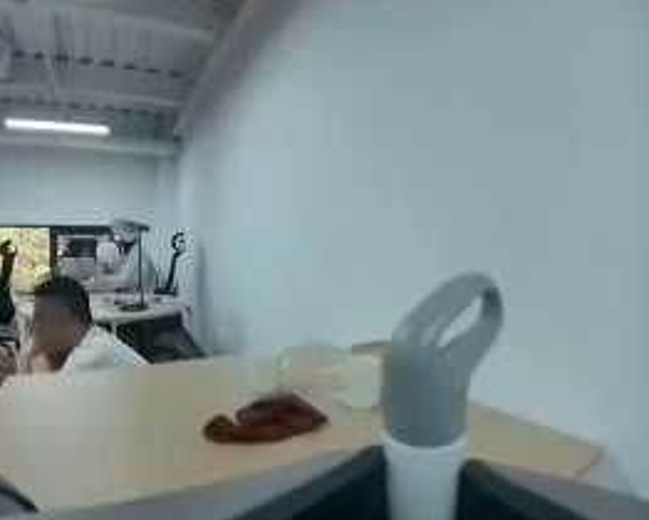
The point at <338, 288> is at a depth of 4.3 feet.
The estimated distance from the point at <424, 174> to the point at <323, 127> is 2.1 feet.
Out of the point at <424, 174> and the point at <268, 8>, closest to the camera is the point at <424, 174>.
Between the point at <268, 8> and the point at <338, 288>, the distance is 6.4 feet.
